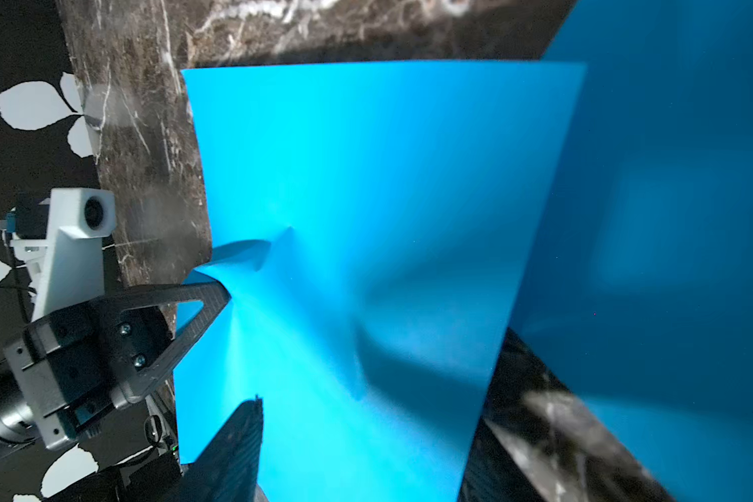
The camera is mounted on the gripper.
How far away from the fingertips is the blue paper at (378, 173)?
2.6 inches.
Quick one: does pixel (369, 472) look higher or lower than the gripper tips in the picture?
Lower.
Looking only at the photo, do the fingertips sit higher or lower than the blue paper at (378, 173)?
Lower.
